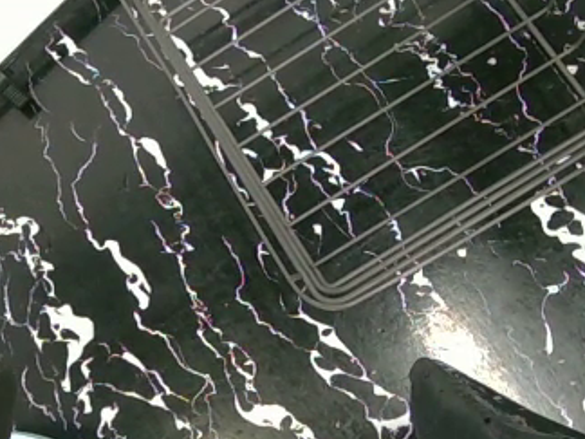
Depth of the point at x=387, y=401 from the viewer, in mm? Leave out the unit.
432

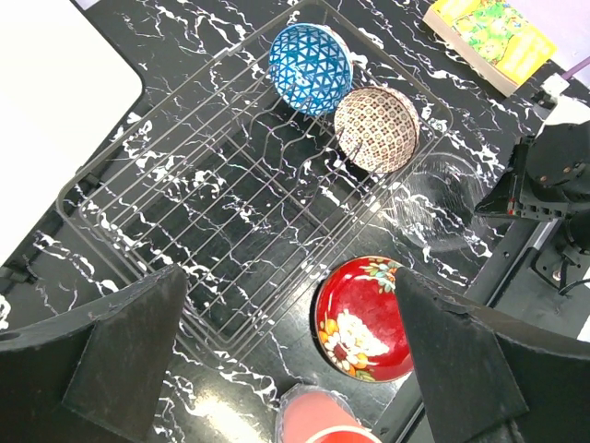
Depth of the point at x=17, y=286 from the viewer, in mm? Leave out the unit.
434

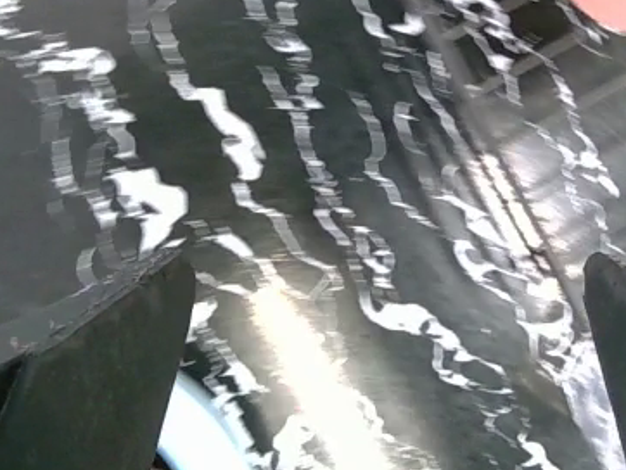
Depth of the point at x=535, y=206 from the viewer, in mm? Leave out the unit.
340

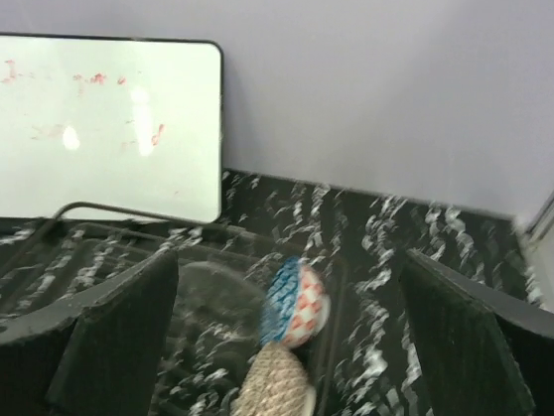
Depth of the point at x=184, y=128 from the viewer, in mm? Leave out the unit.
634

